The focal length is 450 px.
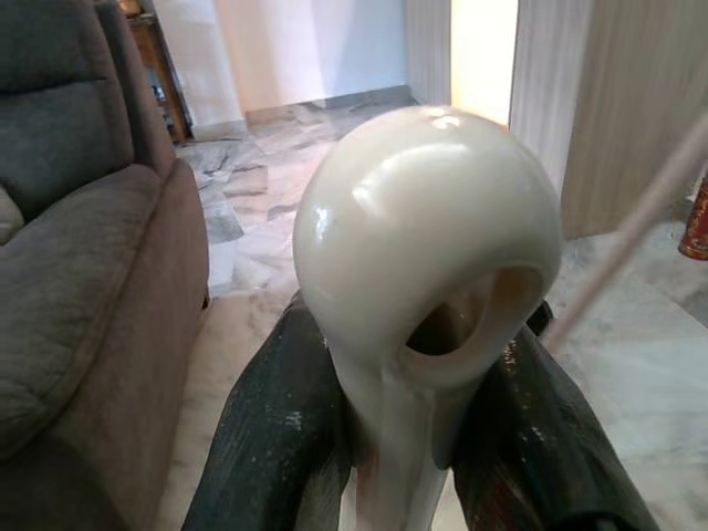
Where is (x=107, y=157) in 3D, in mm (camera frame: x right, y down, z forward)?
(-529, -226, 945)

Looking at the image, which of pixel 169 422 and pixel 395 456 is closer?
pixel 395 456

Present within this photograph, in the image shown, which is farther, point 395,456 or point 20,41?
point 20,41

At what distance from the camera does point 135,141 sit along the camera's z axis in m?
1.026

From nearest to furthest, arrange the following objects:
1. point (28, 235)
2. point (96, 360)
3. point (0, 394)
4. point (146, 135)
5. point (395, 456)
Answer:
point (395, 456)
point (0, 394)
point (96, 360)
point (28, 235)
point (146, 135)

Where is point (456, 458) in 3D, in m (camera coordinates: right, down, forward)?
(0.017, 0.034, 0.078)

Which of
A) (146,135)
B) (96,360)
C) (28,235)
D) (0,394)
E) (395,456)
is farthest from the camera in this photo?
(146,135)

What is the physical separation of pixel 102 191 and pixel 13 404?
1.696ft

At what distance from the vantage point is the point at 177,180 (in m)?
1.146

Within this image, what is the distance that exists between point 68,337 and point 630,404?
43.31 inches

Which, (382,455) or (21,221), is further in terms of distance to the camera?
(21,221)

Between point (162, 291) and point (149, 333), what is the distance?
0.104 metres

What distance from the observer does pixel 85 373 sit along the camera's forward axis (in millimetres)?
578

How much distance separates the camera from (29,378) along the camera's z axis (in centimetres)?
49.4

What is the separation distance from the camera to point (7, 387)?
47.6 cm

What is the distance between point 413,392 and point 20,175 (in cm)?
107.1

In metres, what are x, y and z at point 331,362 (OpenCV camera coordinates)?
(-0.004, 0.014, 0.064)

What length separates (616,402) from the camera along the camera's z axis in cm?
102.1

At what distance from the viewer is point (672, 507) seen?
84.5cm

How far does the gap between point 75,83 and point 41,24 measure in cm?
10.5

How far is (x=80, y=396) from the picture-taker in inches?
21.93

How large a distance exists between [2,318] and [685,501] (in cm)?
116.3

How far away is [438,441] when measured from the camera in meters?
0.067
